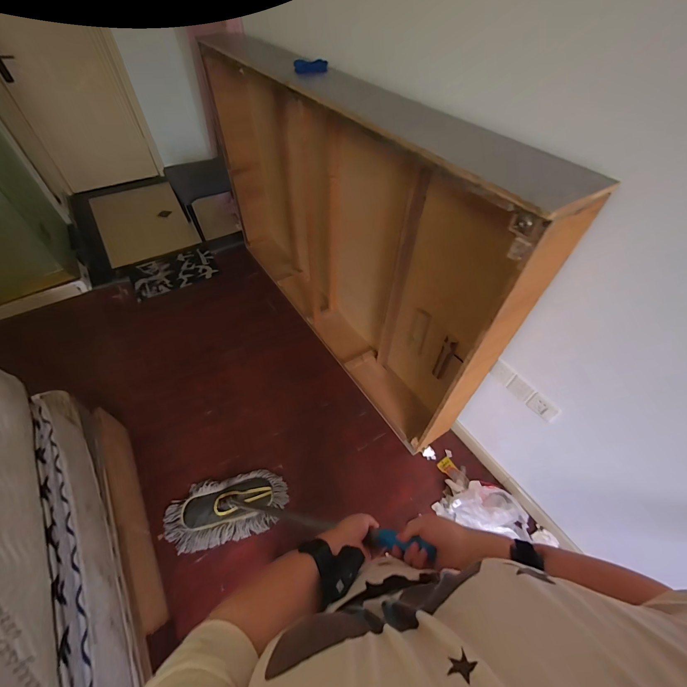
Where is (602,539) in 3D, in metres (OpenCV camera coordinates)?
(0.979, 0.743, 1.192)

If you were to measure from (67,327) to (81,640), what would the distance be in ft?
5.435

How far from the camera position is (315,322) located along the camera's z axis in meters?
1.982

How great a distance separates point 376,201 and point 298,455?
126.9 cm

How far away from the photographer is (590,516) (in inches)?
46.85

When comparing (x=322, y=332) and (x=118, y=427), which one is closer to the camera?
(x=118, y=427)

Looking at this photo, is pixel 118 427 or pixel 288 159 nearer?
pixel 118 427

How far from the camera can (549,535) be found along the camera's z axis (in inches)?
52.46

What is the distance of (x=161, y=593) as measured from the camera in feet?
3.859

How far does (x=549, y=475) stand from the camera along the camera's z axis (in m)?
1.258

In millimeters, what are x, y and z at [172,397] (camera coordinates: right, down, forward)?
(-937, 296, 1726)

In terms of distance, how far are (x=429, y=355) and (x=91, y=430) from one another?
1.433 meters

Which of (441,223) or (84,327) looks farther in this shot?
(84,327)

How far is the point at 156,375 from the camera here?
177.3cm

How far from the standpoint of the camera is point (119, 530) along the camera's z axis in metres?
1.110

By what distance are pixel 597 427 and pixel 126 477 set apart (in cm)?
179.0

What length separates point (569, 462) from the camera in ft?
3.777

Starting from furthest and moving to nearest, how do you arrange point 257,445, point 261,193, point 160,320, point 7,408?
point 261,193 > point 160,320 > point 257,445 > point 7,408

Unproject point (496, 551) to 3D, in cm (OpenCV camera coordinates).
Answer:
(20.5, 27.9, 42.2)

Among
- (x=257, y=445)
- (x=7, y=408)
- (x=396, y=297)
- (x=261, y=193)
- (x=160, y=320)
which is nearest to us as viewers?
(x=7, y=408)

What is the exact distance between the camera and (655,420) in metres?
0.858

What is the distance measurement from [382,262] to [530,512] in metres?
1.317

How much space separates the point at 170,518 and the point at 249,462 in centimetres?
39.2
